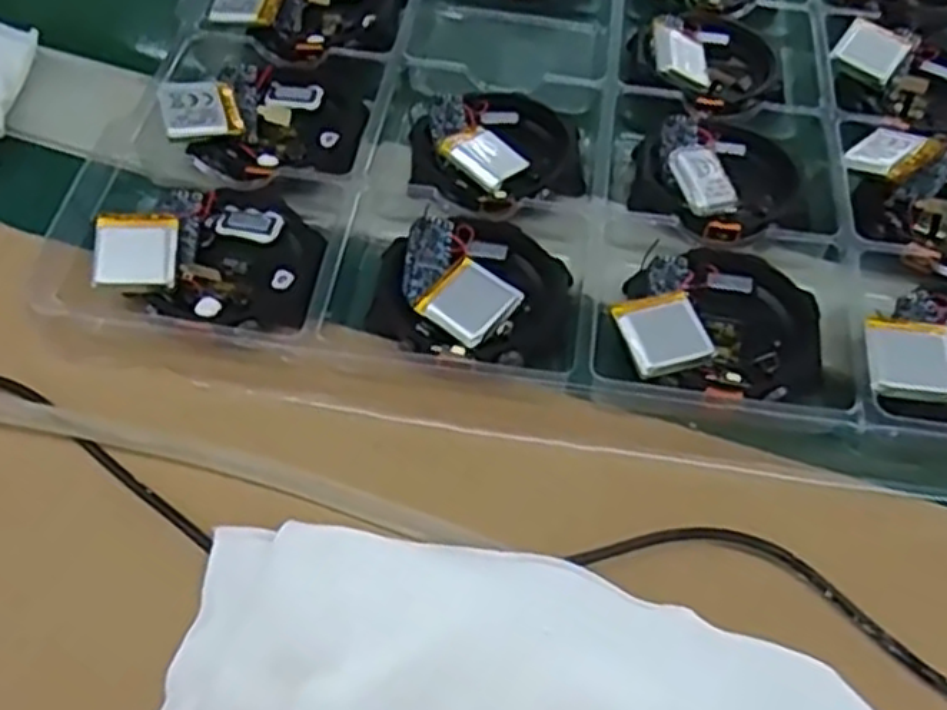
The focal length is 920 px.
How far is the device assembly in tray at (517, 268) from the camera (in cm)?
25.4
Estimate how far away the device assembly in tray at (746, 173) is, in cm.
28.0
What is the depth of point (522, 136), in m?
0.278
